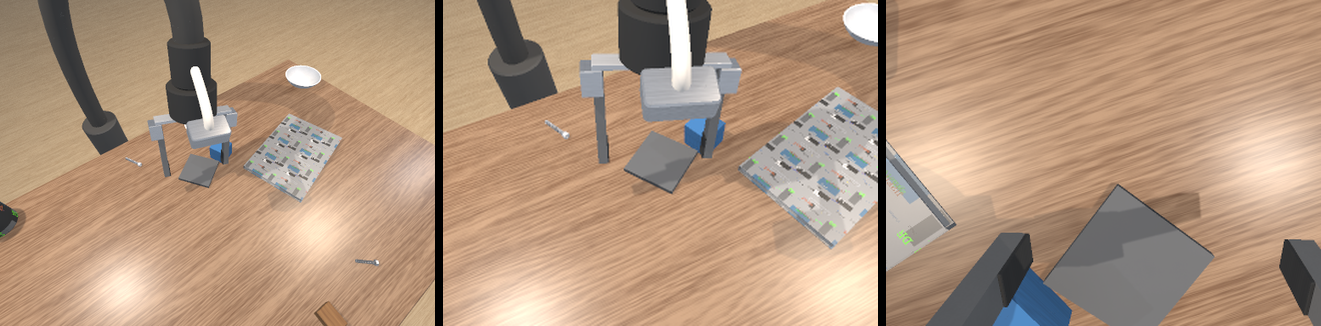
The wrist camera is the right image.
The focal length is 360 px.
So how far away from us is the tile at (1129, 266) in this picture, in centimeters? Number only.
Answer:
20.8
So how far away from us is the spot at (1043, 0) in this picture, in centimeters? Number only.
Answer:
20.0
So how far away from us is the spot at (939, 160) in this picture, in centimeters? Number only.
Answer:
21.2
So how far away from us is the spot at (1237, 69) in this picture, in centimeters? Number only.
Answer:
19.9
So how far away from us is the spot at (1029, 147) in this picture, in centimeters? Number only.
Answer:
20.9
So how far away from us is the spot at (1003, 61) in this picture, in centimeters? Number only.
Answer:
20.4
